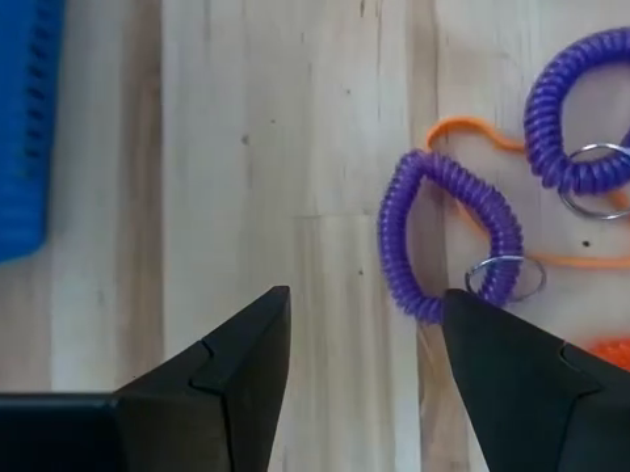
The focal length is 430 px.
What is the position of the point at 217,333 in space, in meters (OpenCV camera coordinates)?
(-0.018, 0.018, 0.078)

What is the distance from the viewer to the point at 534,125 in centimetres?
12.5

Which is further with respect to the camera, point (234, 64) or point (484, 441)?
point (234, 64)

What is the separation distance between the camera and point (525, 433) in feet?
0.226

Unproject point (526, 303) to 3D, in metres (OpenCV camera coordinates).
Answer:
(0.068, 0.022, 0.133)

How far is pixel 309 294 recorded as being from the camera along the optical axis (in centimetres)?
14.4

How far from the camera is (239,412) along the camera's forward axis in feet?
0.215

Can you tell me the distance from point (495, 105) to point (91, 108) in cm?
14.5

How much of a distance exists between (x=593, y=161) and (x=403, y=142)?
57 millimetres

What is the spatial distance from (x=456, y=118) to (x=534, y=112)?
0.023m

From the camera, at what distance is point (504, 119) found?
0.138 m

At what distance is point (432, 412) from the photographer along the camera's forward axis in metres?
0.136

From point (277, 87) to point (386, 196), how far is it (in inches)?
2.18

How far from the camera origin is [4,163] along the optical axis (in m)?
0.137

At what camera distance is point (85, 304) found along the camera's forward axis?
15.7cm

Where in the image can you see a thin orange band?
(614, 249)

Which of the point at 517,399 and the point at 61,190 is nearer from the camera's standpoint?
the point at 517,399

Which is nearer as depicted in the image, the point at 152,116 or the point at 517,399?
the point at 517,399
